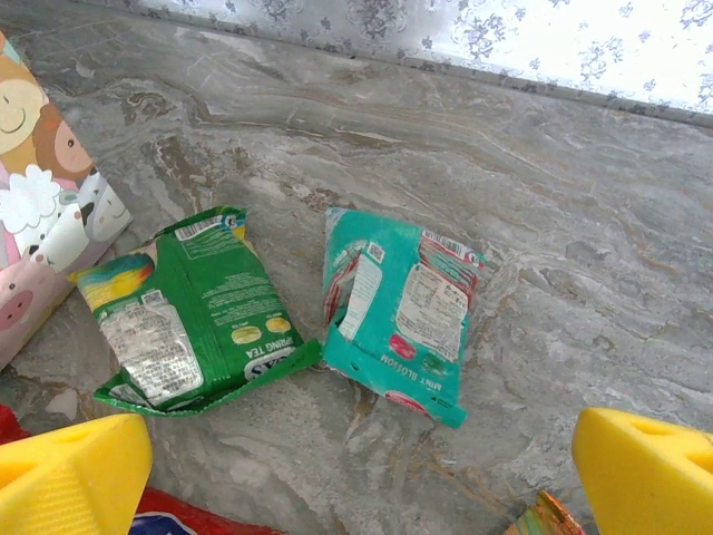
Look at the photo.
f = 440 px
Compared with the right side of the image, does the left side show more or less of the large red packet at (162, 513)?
More
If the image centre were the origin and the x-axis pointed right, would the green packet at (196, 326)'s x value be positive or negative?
Negative
